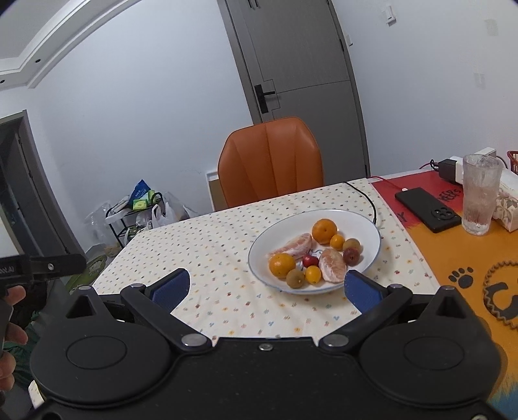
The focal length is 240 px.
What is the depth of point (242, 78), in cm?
169.0
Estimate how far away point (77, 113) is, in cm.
175.1
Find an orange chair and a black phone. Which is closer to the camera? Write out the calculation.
Orange chair: at (270, 162), depth ≈ 112.1 cm
Black phone: at (427, 209), depth ≈ 39.8 cm
Depths: 39.8 < 112.1
Closer to the camera: black phone
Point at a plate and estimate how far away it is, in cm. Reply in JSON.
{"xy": [259, 249], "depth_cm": 40.5}
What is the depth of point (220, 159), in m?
1.101
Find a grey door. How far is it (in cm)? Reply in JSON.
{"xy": [301, 74], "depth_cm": 166.5}
